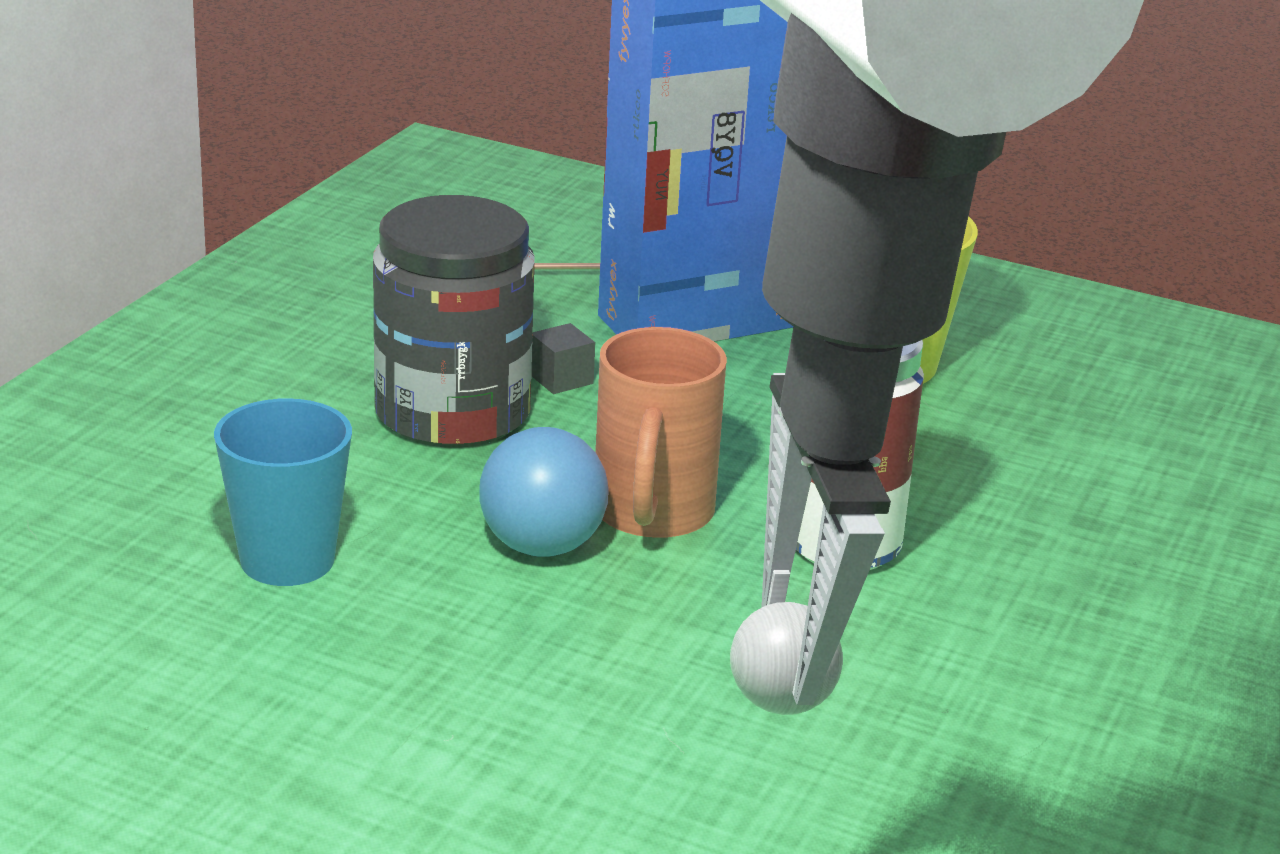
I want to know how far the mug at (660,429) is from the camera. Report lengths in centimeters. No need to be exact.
117 centimetres

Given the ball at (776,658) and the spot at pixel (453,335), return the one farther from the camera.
the spot at pixel (453,335)

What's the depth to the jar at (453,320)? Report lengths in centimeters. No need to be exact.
123 centimetres

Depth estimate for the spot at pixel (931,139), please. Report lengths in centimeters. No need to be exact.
72 centimetres

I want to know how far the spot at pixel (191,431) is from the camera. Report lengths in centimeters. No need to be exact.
127 centimetres

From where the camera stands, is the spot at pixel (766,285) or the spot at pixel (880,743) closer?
the spot at pixel (766,285)

